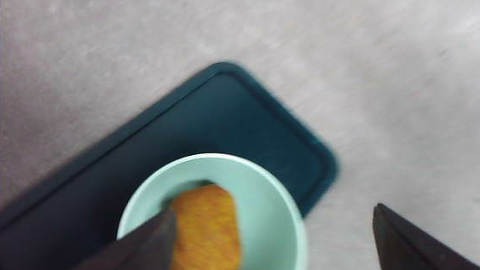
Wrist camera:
<question>The bowl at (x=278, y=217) relative to the end effector axis, up/down, as seen from the wrist camera in m? Just the number. Use signs: + is down.</question>
<answer>0.10</answer>
<question>How far does the camera sit from the golden oval fruit in m? Just the number.</question>
<answer>0.27</answer>
<question>Tell me the along-axis distance from the gripper's tips to the bowl. Measure in m. Just the number.</question>
<answer>0.15</answer>
<question>The golden oval fruit, relative to the gripper: left side or right side?</question>
<answer>left</answer>
<question>How big a vertical shift, in the gripper frame, aims the gripper at the golden oval fruit in m? Just the number. Use signs: + is down.</question>
<answer>0.10</answer>
